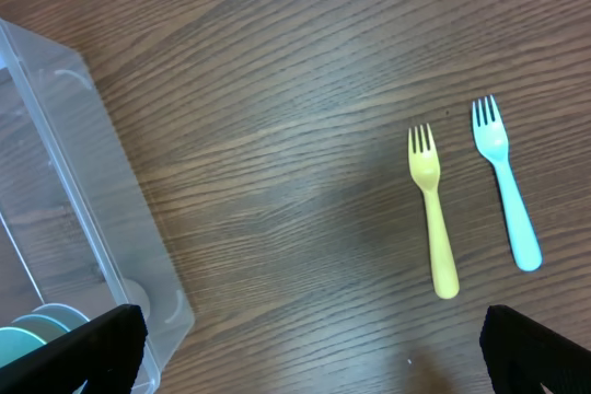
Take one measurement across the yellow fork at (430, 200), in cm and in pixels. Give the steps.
Physical size ≈ 15.8 cm
Edge pixels: (418, 127), (446, 298)
Apparent size = √((446 − 418)² + (298 − 127)²) = 173 px
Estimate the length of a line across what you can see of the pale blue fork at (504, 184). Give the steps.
Physical size ≈ 15.8 cm
Edge pixels: (479, 99), (530, 271)
Apparent size = √((530 − 479)² + (271 − 99)²) = 179 px
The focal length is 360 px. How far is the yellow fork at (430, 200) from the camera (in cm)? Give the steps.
Depth = focal length × physical size / apparent size = 360 × 15.8 / 173 = 32.9 cm
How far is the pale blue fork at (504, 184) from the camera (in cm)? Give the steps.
Depth = focal length × physical size / apparent size = 360 × 15.8 / 179 = 31.8 cm
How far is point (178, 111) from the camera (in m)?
0.335
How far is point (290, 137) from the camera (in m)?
0.327
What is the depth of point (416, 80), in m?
0.306
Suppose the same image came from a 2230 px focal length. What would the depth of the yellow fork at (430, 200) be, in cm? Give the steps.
Depth = focal length × physical size / apparent size = 2230 × 15.8 / 173 = 203.7 cm
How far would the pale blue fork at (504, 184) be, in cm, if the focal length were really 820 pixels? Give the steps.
Depth = focal length × physical size / apparent size = 820 × 15.8 / 179 = 72.4 cm
